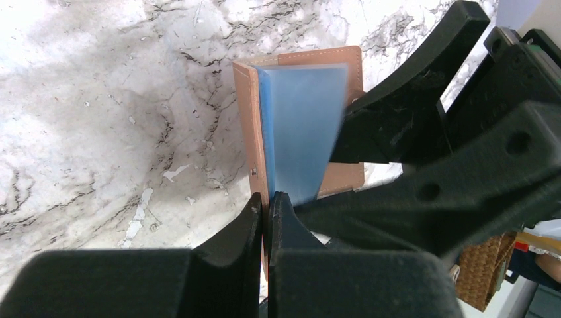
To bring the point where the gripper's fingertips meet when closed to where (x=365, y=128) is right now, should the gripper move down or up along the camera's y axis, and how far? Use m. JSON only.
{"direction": "up", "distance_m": 0.039}

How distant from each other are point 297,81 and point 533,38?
0.324 feet

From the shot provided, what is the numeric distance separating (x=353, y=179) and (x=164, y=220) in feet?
0.451

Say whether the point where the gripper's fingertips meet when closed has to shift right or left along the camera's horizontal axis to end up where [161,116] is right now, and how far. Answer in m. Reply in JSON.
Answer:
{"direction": "left", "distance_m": 0.070}

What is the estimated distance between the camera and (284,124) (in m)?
0.134

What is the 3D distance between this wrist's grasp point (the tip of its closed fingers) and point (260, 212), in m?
0.038

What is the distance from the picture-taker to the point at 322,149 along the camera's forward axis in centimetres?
15.5

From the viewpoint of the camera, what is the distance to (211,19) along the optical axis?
0.606ft

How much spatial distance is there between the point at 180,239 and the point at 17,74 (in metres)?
0.136

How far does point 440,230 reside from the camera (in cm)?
12.9

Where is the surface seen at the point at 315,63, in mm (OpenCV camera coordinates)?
(20, -63, 181)

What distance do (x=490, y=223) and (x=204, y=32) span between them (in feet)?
0.605

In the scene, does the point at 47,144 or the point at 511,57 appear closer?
the point at 511,57

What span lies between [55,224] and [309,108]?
0.507 feet

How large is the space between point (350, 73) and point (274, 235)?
0.418ft

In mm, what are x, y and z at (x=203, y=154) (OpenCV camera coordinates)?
(-58, -6, 207)

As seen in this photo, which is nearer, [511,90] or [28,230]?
[511,90]

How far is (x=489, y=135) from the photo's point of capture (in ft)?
0.313

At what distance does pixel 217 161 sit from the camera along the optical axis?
21.7cm

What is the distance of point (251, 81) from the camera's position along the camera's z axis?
0.380 ft

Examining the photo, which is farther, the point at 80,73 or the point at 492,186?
the point at 80,73

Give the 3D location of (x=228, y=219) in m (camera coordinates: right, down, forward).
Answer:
(-0.046, 0.047, 0.239)

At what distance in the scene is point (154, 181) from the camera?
18.9cm

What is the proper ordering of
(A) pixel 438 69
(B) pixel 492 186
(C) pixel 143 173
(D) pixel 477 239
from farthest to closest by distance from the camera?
1. (C) pixel 143 173
2. (A) pixel 438 69
3. (D) pixel 477 239
4. (B) pixel 492 186

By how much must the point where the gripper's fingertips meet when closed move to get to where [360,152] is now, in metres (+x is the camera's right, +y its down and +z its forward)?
(0.057, -0.025, 0.037)

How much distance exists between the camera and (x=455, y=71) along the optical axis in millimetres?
141

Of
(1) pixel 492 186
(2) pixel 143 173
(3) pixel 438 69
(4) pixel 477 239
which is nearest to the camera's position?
(1) pixel 492 186
